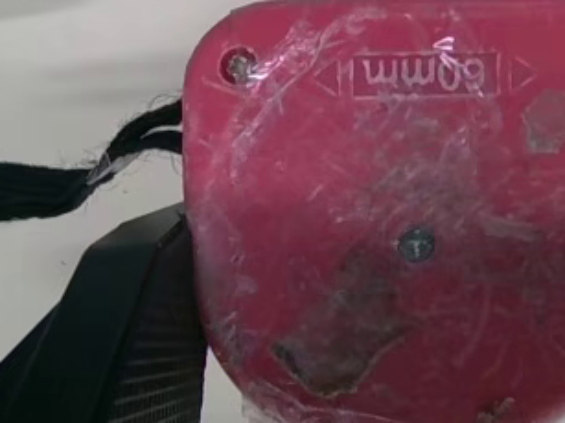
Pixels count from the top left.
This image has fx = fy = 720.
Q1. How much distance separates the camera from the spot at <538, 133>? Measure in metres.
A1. The camera is 0.083 metres from the spot at <538, 133>.

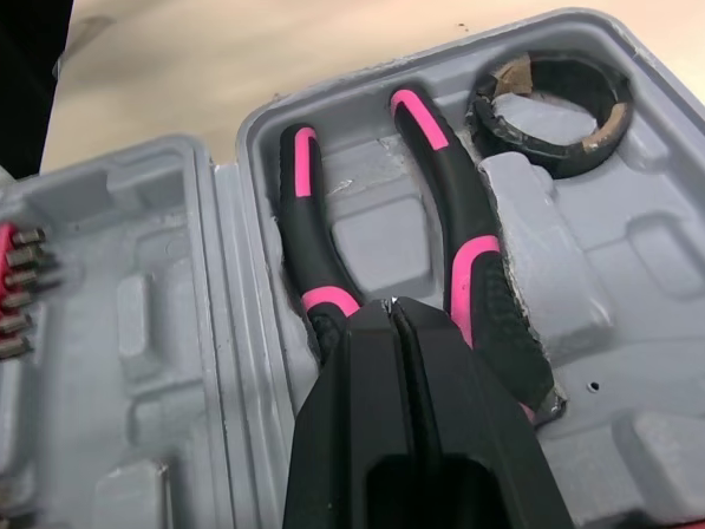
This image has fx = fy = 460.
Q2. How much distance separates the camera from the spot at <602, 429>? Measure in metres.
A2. The camera is 0.095 metres from the spot at <602, 429>.

